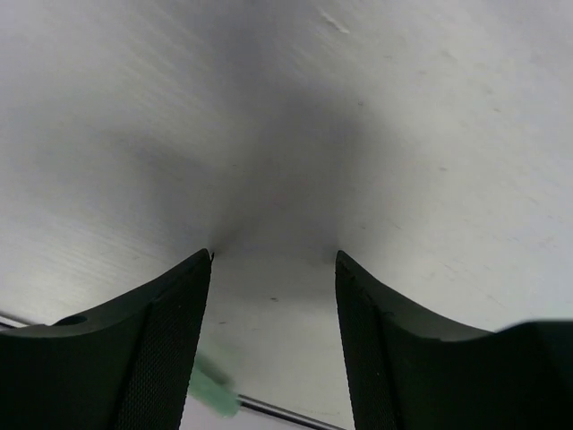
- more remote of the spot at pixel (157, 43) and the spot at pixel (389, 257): The spot at pixel (389, 257)
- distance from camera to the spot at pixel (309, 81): 10.2 centimeters
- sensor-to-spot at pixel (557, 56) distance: 9.4 centimeters
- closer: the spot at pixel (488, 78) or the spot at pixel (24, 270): The spot at pixel (488, 78)
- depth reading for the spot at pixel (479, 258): 14.5 centimeters
